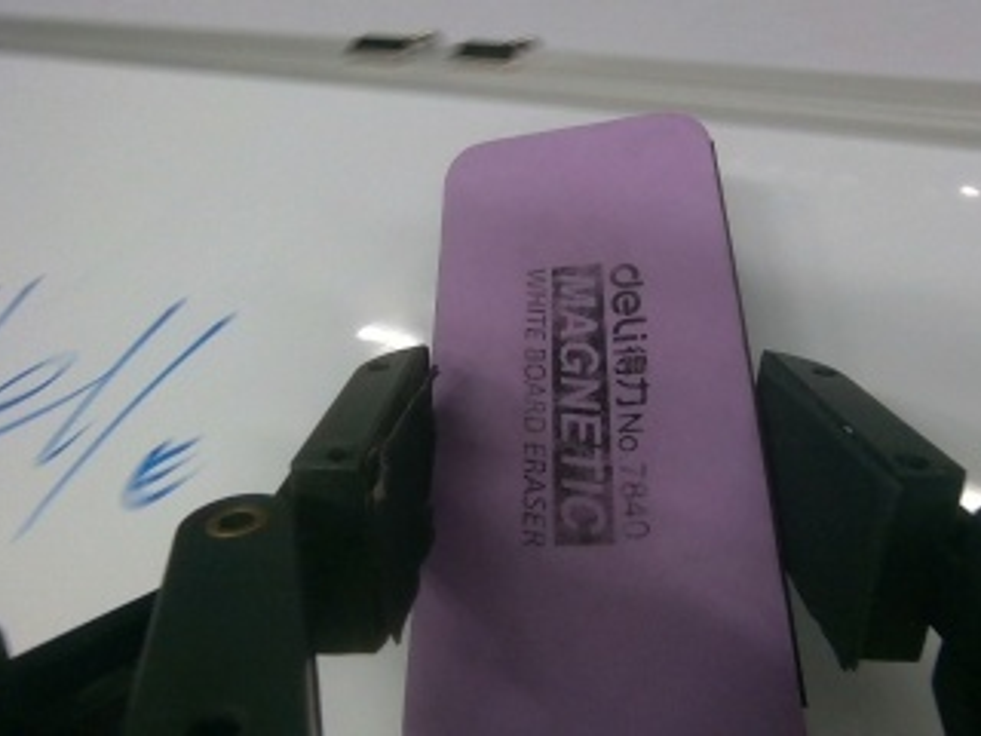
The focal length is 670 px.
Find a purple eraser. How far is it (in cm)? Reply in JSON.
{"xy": [602, 621], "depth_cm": 7.8}
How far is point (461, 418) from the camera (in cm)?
9.2
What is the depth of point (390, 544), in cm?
7.4
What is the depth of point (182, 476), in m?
0.145
